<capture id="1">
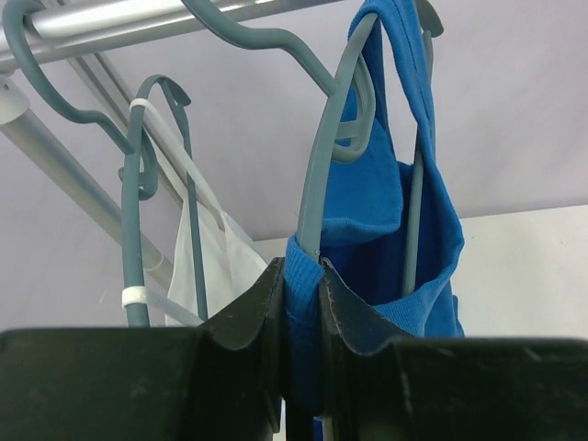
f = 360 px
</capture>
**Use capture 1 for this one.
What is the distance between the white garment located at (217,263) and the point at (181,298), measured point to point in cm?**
roughly 5.1 centimeters

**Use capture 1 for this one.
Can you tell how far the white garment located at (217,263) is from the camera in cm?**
roughly 35.2 centimeters

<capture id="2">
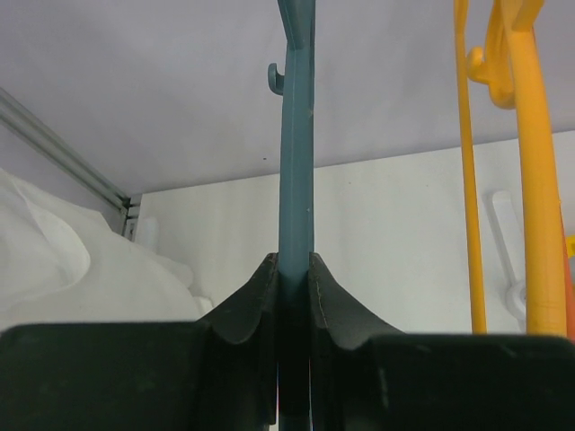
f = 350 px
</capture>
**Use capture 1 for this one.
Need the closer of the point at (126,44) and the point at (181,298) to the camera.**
the point at (126,44)

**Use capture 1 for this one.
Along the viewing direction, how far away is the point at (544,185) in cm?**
roughly 61.6 centimeters

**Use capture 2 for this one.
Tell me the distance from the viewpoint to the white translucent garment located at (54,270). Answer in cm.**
roughly 38.0 centimeters

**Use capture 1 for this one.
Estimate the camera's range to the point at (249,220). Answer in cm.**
roughly 71.5 centimeters

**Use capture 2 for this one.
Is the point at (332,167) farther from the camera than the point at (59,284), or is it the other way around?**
the point at (332,167)

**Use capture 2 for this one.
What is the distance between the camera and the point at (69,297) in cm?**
roughly 31.7 centimeters

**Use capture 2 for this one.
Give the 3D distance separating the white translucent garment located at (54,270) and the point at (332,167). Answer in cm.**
roughly 49.0 centimeters

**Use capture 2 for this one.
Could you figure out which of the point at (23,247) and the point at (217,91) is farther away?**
the point at (217,91)

